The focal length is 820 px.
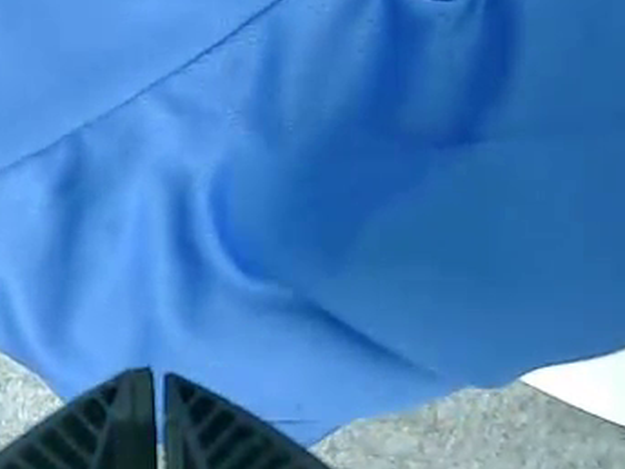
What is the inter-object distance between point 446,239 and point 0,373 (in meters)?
0.147

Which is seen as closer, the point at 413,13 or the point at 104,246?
the point at 413,13

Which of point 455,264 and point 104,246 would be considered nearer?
point 455,264

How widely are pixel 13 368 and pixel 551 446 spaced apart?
0.509 feet

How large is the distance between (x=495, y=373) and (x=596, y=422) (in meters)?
0.103

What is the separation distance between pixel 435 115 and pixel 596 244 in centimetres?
3.5

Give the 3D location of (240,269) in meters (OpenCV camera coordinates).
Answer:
(-0.015, 0.007, 0.170)

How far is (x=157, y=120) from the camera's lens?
17.0 centimetres

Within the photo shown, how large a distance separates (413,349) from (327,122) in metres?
0.047

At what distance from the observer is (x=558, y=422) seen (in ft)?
0.787

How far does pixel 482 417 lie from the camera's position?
23.9 cm

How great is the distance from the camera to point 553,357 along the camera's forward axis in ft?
0.502

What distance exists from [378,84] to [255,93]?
0.086 feet

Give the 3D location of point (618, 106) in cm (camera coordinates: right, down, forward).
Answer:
(4.9, -2.1, 14.3)

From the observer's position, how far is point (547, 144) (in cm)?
14.2

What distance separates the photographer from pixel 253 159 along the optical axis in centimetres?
17.1

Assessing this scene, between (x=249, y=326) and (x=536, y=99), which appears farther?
(x=249, y=326)

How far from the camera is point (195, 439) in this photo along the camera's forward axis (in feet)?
0.369

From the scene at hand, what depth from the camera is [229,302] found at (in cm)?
17.0

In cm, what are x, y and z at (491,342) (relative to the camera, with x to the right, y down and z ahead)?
(3.1, 1.9, 15.0)

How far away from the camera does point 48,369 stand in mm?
180
